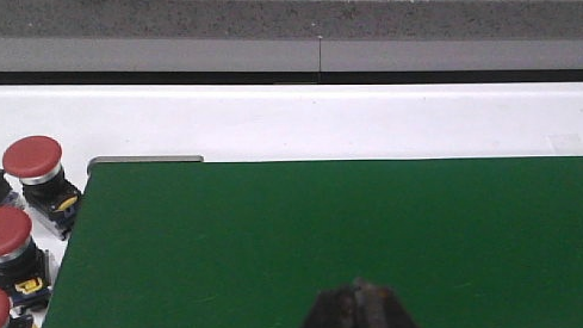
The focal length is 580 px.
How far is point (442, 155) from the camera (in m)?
0.523
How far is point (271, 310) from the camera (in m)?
0.341
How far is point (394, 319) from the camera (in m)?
0.099
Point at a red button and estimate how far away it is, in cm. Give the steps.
Pixel: (32, 156)
Opposite edges: (4, 157), (60, 157)
Span in the image = 60 - 4 = 56 px
True span ≈ 3.6 cm
Distance from the camera = focal length * true span / span in the image = 580 * 3.6 / 56 = 37.3 cm
